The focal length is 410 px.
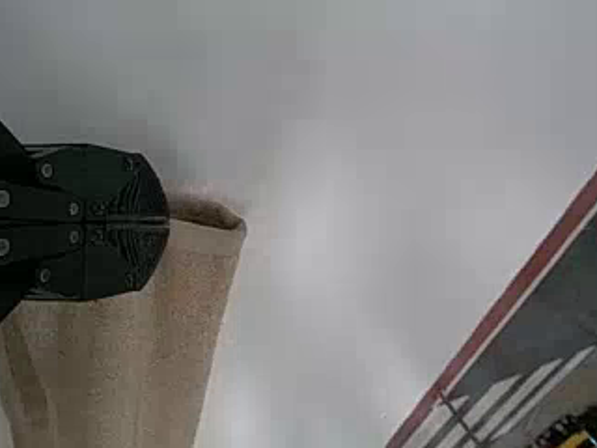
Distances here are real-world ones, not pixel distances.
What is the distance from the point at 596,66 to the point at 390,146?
0.217 meters

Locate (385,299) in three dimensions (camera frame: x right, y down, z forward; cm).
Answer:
(10.0, 8.7, 46.4)

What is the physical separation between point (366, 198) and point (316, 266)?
0.079 metres

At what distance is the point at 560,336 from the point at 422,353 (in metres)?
4.609

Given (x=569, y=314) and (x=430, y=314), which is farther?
(x=569, y=314)

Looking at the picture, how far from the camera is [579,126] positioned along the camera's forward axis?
405 mm

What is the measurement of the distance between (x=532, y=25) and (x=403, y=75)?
11.3cm

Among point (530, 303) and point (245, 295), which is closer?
point (245, 295)

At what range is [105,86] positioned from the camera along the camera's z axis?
0.214 meters

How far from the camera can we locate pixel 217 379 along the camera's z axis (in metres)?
0.430

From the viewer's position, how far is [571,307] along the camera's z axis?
12.440ft

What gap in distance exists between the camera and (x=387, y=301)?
0.468 metres

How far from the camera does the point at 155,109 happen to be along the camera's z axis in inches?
9.13

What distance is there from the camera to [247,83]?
24.3cm

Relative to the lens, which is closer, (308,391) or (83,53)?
(83,53)

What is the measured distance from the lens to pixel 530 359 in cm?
427.5

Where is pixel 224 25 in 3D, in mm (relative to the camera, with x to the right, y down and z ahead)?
(-40, -108, 218)
